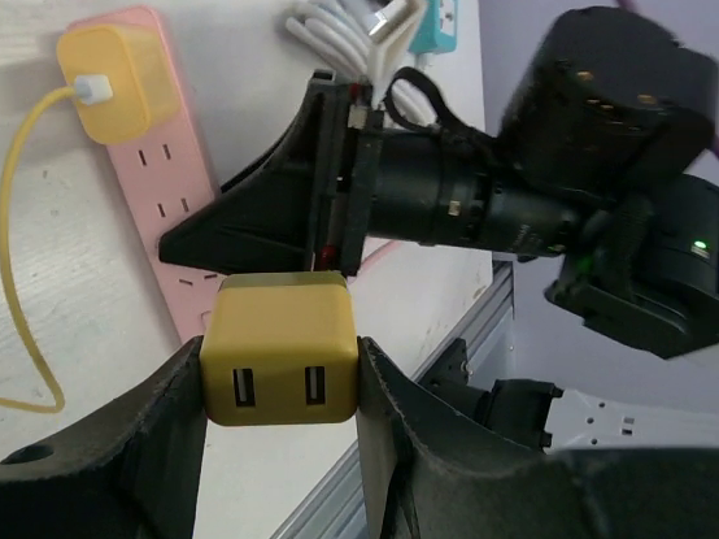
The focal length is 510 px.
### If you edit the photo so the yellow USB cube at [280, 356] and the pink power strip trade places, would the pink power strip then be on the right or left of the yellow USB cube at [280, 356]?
right

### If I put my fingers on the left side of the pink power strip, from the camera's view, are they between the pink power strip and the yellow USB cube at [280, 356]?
no

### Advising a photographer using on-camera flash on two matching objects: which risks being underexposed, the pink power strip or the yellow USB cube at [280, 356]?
the pink power strip

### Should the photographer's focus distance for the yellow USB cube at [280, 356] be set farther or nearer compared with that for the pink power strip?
nearer

